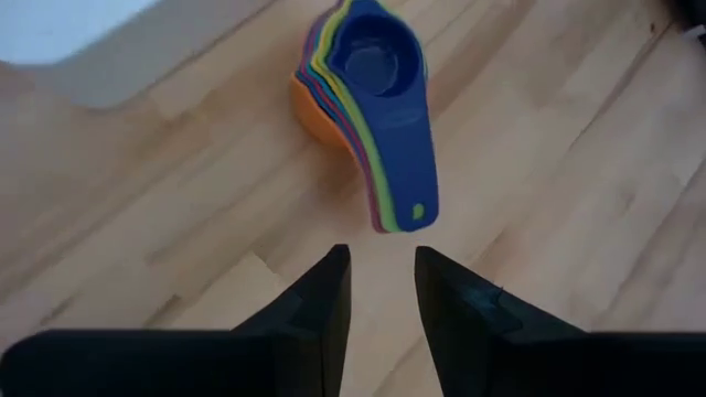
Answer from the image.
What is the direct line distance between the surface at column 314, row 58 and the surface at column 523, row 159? roughly 21.7 centimetres
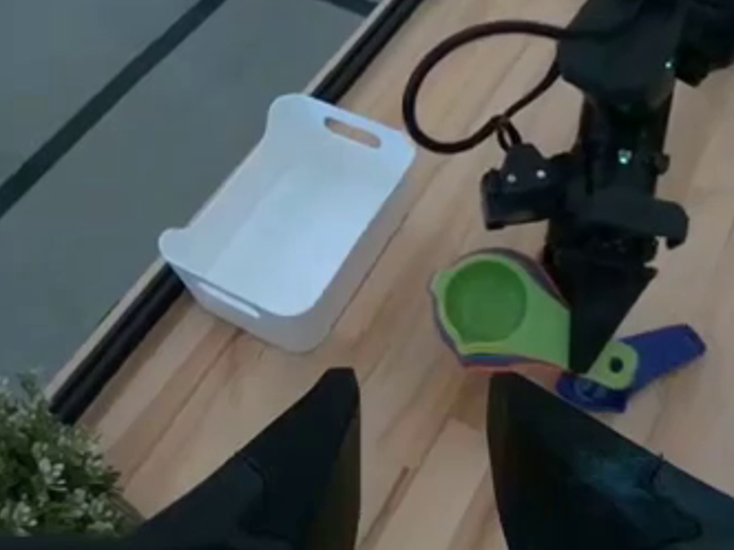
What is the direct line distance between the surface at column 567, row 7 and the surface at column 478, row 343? roughly 48.8 centimetres
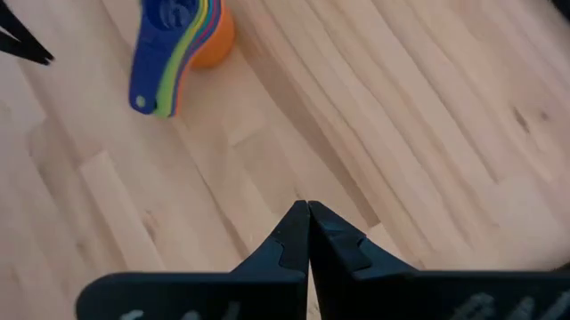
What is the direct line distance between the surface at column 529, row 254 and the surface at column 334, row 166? roughly 20.1 centimetres
